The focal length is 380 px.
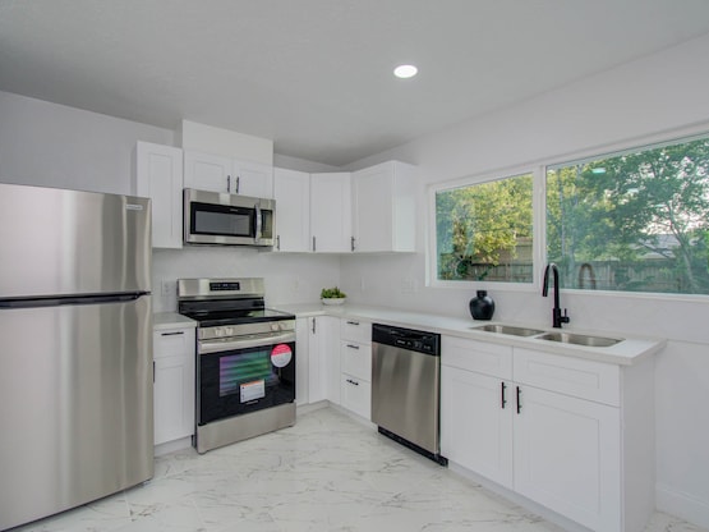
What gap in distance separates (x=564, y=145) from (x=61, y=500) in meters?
3.61

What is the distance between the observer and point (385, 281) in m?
3.88

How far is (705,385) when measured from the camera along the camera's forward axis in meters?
2.05

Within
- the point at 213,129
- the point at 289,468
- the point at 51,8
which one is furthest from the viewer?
the point at 213,129

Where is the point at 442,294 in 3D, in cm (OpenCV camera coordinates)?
(75, 25, 330)

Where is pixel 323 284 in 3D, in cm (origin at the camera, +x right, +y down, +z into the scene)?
(-36, 21, 429)

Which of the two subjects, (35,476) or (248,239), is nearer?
(35,476)

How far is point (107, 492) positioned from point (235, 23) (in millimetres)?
2602

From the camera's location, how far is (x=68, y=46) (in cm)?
201

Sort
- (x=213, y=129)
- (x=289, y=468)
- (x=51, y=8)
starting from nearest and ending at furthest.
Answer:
1. (x=51, y=8)
2. (x=289, y=468)
3. (x=213, y=129)

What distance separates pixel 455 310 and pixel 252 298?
72.7 inches

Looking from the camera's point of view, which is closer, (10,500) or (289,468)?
(10,500)

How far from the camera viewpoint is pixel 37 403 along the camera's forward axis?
6.09ft

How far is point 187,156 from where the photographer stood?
2.96 meters

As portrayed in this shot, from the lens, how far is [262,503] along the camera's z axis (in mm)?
2121

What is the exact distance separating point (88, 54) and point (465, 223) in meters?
2.84

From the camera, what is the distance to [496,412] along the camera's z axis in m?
2.25

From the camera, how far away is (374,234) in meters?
3.55

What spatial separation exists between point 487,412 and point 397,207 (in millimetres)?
1831

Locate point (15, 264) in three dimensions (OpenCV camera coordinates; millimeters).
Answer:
(-1666, -10, 1803)

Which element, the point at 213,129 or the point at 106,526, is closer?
the point at 106,526

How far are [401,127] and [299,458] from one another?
2.71m

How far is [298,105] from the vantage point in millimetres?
2798
